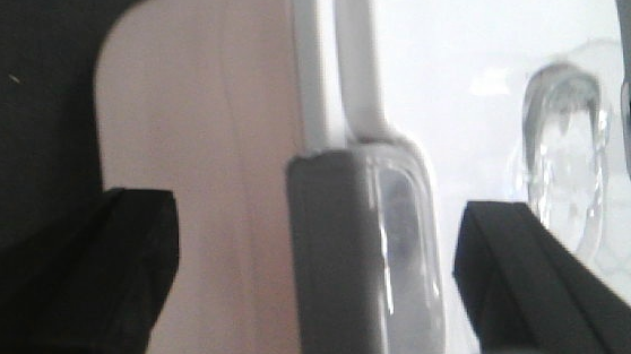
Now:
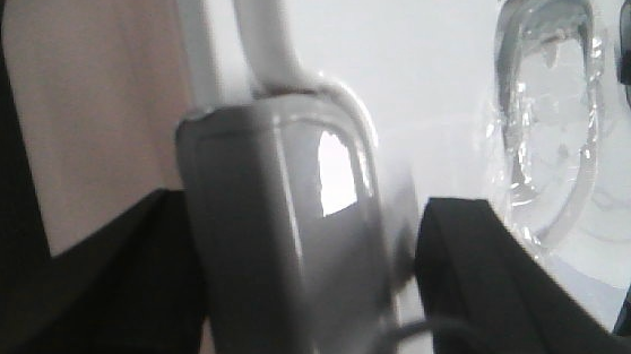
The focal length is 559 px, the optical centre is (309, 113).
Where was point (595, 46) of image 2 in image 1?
[601, 119]
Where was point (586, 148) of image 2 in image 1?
[591, 208]
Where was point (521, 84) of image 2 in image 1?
[543, 147]
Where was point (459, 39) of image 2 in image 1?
[499, 106]
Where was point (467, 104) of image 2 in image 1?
[503, 161]
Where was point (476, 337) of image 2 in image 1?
on the gripper
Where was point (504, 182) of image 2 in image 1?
hidden
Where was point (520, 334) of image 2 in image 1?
on the gripper
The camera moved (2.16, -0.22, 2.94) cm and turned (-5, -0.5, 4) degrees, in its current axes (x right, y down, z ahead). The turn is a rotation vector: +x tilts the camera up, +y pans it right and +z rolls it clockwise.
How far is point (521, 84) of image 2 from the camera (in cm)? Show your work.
Same point in image 1: (543, 147)
Lens distortion: small
With the camera's turn undone = (543, 147) rotated by (5, 0.5, -4) degrees = (549, 82)
Disparity in x = 549 - 521 = 28 px
Pixels from centre = 549 - 309 = 240 px
Depth = (focal length × move right - pixels from centre × move ahead) / disparity = (559 × 2.16 - 240 × 2.94) / 28 = (1207.44 - 705.6) / 28 = 501.84 / 28 = 17.9 cm
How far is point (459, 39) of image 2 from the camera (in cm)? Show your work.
Same point in image 1: (499, 106)
Lens distortion: small
With the camera's turn undone = (499, 106) rotated by (5, 0.5, -4) degrees = (503, 43)
Disparity in x = 503 - 459 = 44 px
Pixels from centre = 503 - 309 = 194 px
Depth = (focal length × move right - pixels from centre × move ahead) / disparity = (559 × 2.16 - 194 × 2.94) / 44 = (1207.44 - 570.36) / 44 = 637.08 / 44 = 14.5 cm
